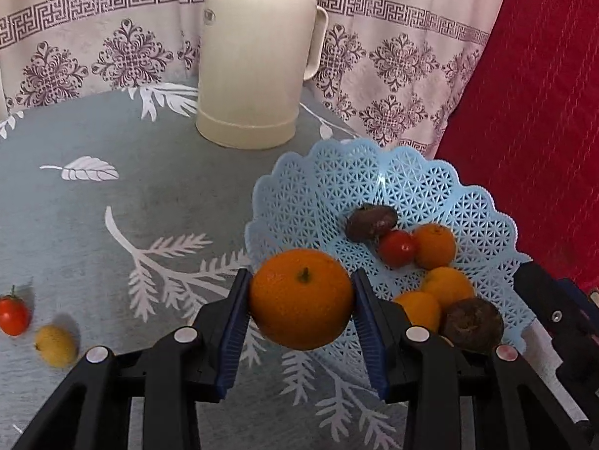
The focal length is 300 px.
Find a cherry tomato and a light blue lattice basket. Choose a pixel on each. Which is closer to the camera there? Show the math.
Cherry tomato: at (397, 249), depth: about 21.7 cm
Light blue lattice basket: at (303, 204), depth: about 23.9 cm
Comparison: 21.7 < 23.9
Answer: cherry tomato
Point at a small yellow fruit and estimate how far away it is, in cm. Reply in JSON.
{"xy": [56, 347], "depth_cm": 11.9}
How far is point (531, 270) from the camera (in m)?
0.117
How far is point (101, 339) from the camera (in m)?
0.147
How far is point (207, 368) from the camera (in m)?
0.068
